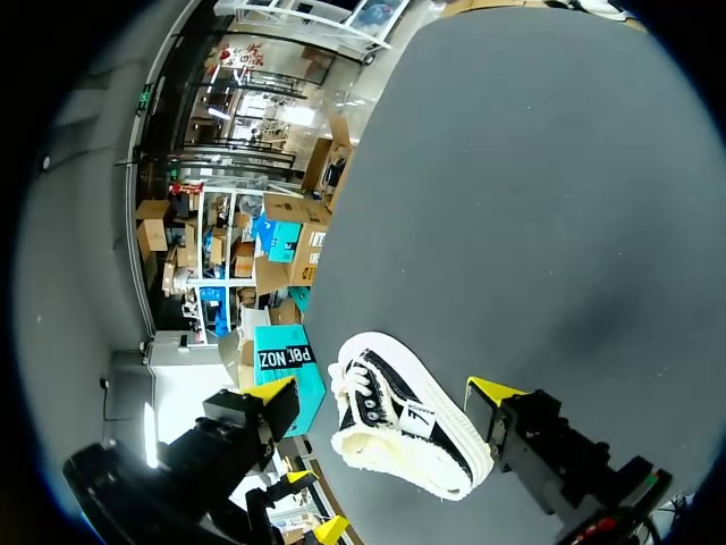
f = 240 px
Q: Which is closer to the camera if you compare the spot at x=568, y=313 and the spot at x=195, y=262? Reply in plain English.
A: That's the spot at x=568, y=313.
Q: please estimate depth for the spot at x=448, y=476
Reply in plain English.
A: Its depth is about 0.176 metres.
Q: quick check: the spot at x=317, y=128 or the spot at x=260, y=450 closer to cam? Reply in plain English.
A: That's the spot at x=260, y=450.
